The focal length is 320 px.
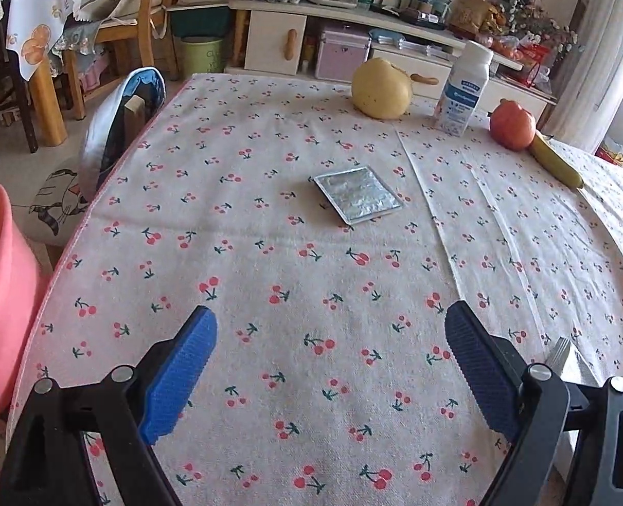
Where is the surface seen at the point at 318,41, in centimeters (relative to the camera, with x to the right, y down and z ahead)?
(1.7, -91.2, 115.0)

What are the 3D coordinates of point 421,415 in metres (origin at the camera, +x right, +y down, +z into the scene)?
(0.063, 0.097, 0.161)

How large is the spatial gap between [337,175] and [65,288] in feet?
0.796

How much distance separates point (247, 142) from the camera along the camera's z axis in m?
0.303

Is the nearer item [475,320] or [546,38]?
[475,320]

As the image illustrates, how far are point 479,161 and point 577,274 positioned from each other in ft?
0.626

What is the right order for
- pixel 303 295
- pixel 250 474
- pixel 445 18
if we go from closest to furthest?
1. pixel 250 474
2. pixel 303 295
3. pixel 445 18

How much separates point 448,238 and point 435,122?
0.218 m

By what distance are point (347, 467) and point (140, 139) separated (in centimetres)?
34.0

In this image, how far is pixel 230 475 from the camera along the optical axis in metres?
0.129

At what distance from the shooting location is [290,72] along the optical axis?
1223 millimetres

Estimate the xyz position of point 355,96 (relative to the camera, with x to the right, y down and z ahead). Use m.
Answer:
(0.054, -0.198, 0.364)

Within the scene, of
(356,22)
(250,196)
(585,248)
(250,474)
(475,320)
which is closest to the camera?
(475,320)

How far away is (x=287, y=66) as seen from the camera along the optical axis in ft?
3.938

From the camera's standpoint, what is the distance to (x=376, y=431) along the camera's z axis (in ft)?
0.503

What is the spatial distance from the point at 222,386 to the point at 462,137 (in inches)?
16.54

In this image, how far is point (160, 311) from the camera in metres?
0.180

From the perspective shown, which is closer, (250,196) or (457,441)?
(457,441)

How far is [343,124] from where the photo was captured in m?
0.352

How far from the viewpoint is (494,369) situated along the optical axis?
7.4 cm

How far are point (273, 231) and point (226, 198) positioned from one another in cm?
5.2

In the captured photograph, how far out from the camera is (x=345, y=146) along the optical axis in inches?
12.69

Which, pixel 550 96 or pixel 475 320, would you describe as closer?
pixel 475 320
